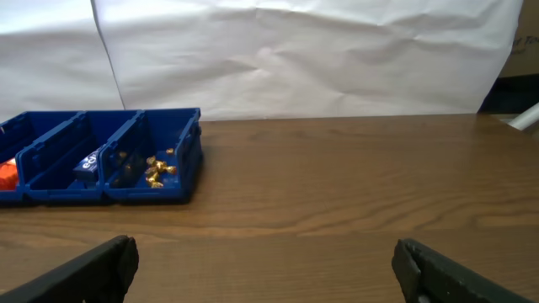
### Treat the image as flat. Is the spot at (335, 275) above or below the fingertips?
Below.

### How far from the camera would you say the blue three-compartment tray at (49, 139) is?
14.6in.

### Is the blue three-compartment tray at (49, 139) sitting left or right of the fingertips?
Left.

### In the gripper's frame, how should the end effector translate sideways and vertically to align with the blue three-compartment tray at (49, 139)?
11.9in left / 3.3in down.

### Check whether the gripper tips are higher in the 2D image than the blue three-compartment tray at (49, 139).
No.

